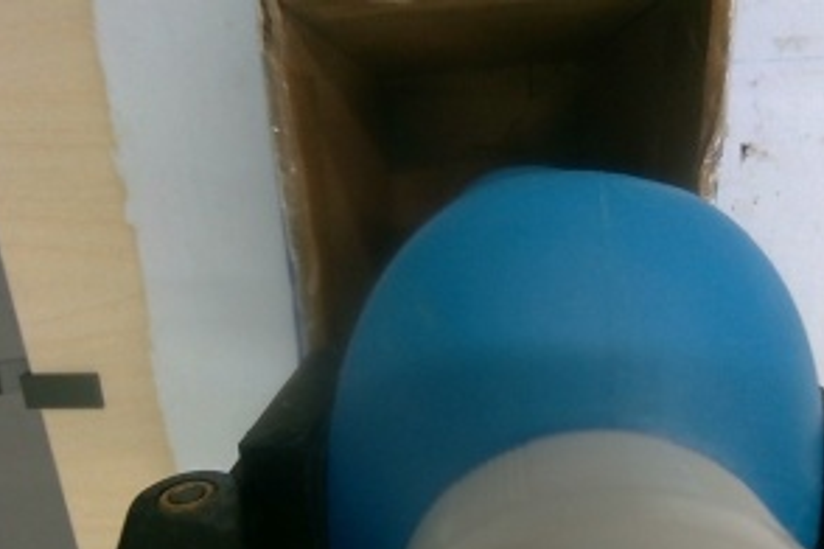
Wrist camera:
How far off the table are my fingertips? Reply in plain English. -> The tips are 21 cm up.
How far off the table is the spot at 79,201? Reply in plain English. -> Its height is 0 cm.
